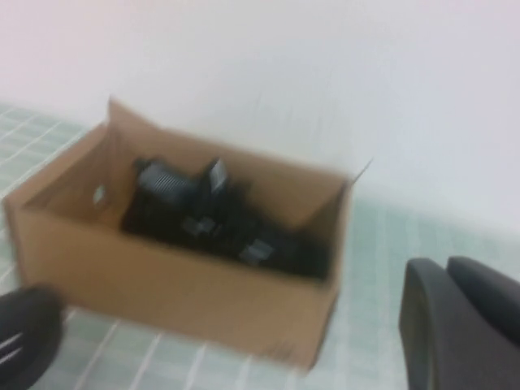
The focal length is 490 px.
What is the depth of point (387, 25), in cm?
67.4
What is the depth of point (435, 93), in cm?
70.2
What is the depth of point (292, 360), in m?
0.49
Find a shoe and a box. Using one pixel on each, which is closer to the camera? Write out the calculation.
Shoe: pixel (201, 213), depth ≈ 56.9 cm
Box: pixel (96, 278), depth ≈ 48.6 cm
Compare the depths: 48.6 < 56.9
Closer to the camera: box
